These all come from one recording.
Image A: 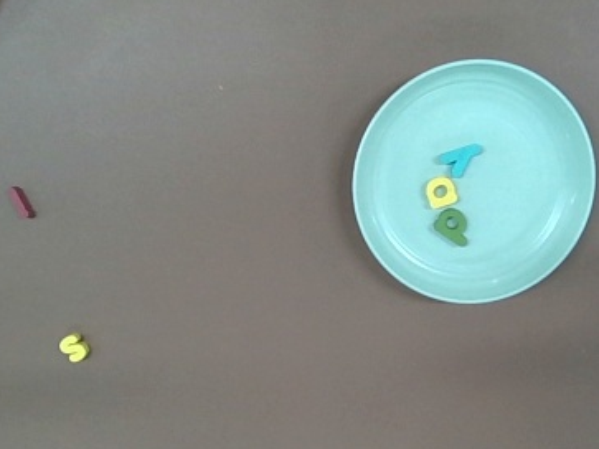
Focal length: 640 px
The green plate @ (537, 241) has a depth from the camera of 0.534 m.
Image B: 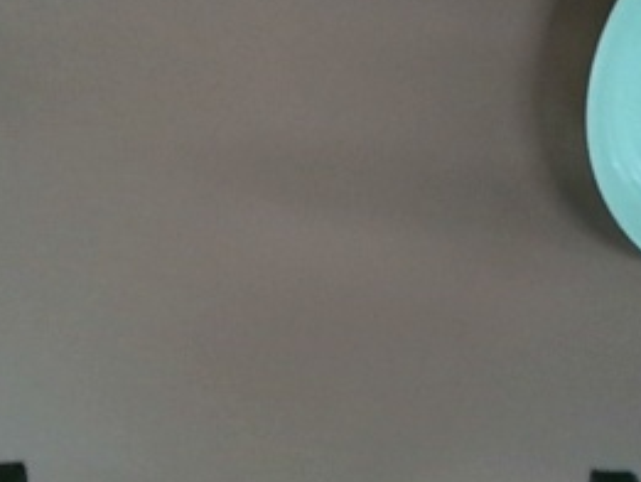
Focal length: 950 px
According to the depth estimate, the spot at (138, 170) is 0.410 m from the camera.
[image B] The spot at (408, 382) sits 0.470 m from the camera.
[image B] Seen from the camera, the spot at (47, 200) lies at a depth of 0.416 m.
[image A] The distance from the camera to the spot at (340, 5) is 0.529 m.
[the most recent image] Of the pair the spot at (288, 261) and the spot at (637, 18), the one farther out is the spot at (288, 261).
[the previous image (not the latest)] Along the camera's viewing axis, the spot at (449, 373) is 0.571 m out.
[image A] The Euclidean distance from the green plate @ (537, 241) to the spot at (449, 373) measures 0.144 m.
